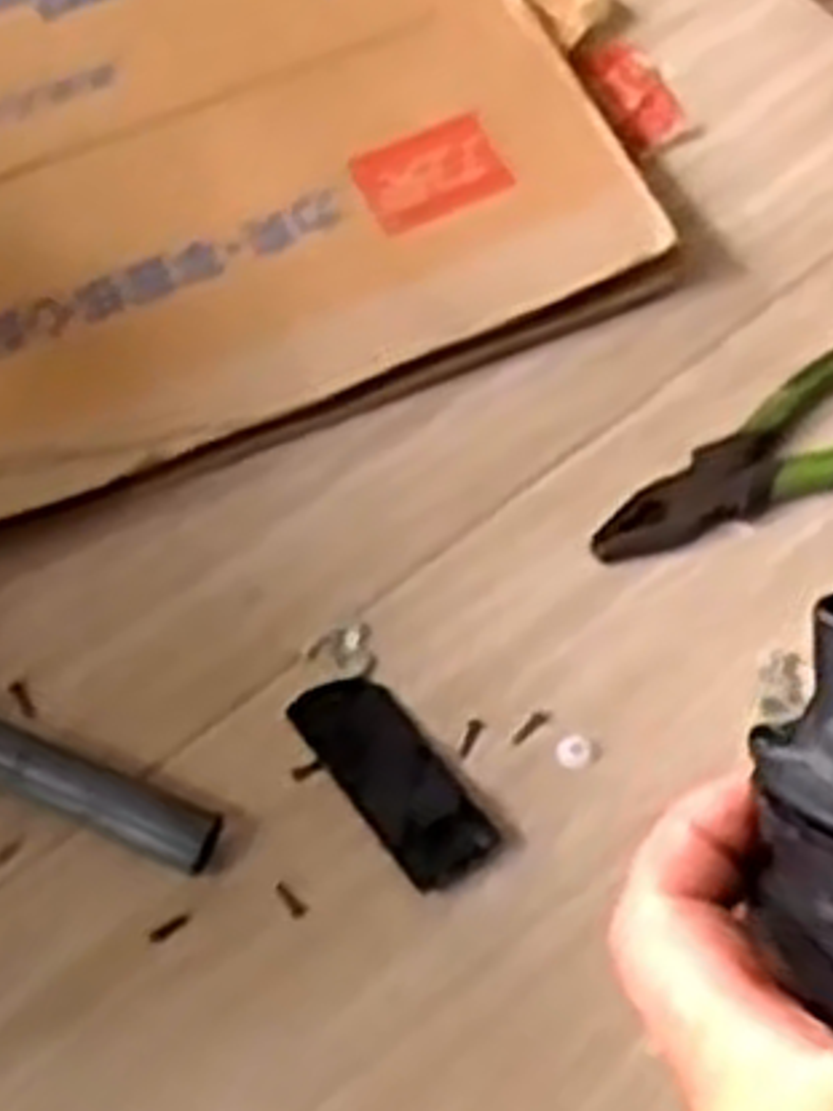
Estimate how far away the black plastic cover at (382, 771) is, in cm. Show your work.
Edge pixels: (321, 684), (471, 875)
Real size ≈ 9.5 cm
Size in the image = √((471 − 321)² + (875 − 684)²) = 243 px
Focal length ≈ 1940 px
Distance from the camera = focal length × real size / size in the image = 1940 × 9.5 / 243 = 75.8 cm
